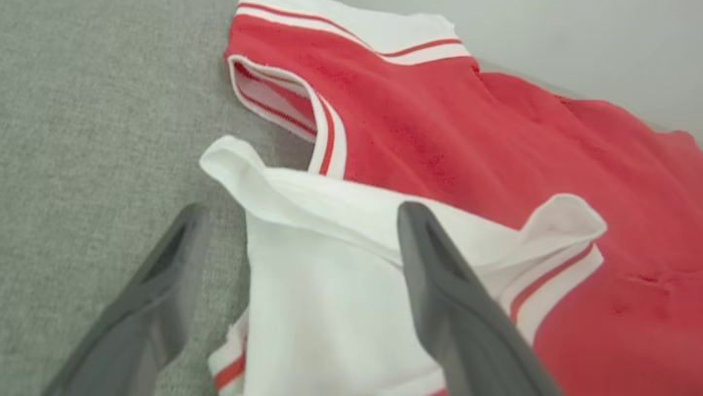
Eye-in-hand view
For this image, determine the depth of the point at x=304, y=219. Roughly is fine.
Approx. 15 cm.

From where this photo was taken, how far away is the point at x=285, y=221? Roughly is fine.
Approx. 15 cm.

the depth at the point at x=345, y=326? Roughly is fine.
Approx. 14 cm.

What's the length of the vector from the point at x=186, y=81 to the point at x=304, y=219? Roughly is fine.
Approx. 9 cm.

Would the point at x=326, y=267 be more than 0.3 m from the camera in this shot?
No.

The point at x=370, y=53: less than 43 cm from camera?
Yes.

